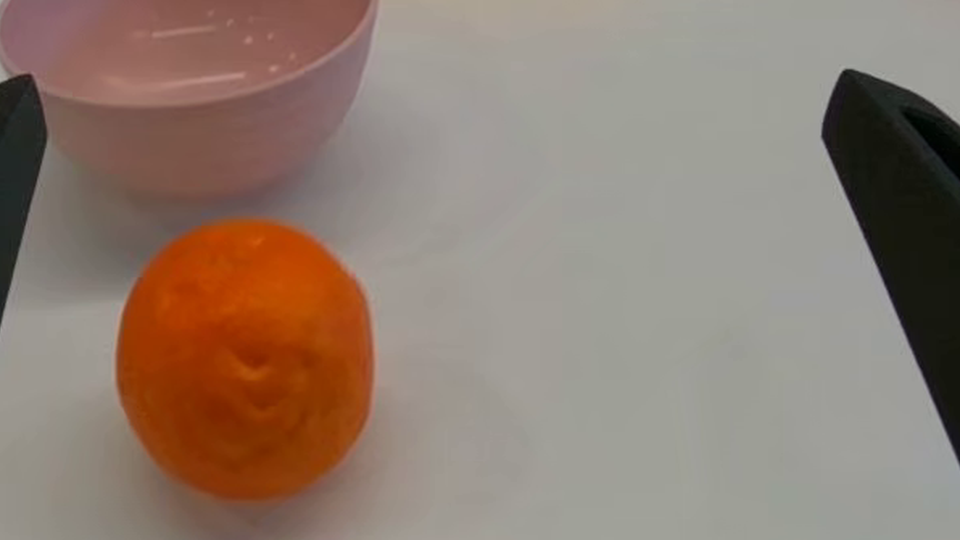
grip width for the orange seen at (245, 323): 7 cm
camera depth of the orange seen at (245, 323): 27 cm
